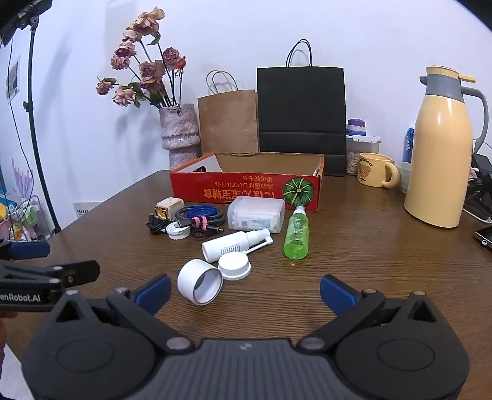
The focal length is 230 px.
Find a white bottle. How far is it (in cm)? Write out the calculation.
Location: (240, 241)
Edge pixels: (202, 252), (270, 236)
Size in the image = √((270 − 202)² + (252 − 236)²) = 70 px
Physical size ≈ 10.0 cm
Distance from the camera = focal length × physical size ÷ size in the image = 230 × 10.0 ÷ 70 = 32.9 cm
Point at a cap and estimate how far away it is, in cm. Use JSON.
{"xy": [234, 266], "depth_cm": 27.2}
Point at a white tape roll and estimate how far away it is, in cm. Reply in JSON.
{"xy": [192, 284], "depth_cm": 21.4}
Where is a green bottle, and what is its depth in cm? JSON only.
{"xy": [298, 230], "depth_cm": 30.6}
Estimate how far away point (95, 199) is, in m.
1.077
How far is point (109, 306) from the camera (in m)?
0.072
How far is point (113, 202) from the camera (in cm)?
58.2
